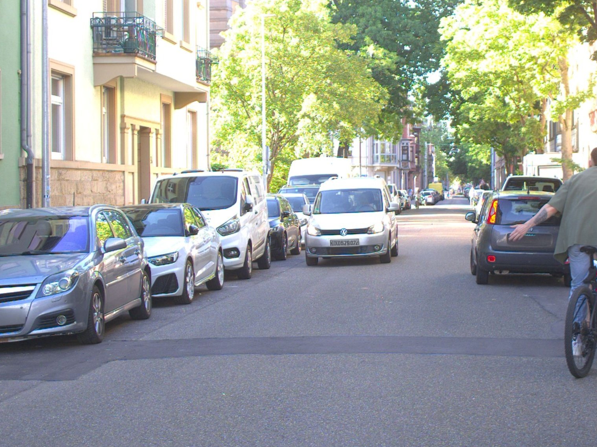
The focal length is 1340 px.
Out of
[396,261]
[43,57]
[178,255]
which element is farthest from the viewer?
[396,261]

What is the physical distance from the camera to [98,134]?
30088 mm

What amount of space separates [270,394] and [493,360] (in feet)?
8.72

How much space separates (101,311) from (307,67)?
157 ft

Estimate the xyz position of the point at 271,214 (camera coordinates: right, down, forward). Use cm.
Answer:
(-51, -17, 2564)

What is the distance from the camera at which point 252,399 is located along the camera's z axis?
32.0 ft

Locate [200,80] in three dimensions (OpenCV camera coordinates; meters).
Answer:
(-2.65, -3.83, 36.21)

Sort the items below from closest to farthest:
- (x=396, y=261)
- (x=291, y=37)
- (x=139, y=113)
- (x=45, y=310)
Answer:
(x=45, y=310) → (x=396, y=261) → (x=139, y=113) → (x=291, y=37)

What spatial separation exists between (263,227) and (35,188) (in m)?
4.55

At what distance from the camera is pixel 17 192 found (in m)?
24.7

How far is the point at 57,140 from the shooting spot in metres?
26.3

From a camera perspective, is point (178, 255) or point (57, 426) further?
point (178, 255)

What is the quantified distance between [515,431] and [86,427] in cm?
279

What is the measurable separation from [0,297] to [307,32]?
1933 inches

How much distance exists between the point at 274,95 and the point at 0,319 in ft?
144

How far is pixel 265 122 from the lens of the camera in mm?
64185

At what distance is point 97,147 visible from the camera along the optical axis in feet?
98.5

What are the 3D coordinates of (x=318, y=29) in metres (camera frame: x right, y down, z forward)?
(0.91, -8.92, 61.99)

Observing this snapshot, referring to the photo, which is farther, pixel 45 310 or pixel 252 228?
pixel 252 228

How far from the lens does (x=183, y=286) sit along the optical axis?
1847 centimetres

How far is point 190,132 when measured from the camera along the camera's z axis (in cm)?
3994

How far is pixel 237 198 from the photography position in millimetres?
24190

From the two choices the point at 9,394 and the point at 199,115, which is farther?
the point at 199,115
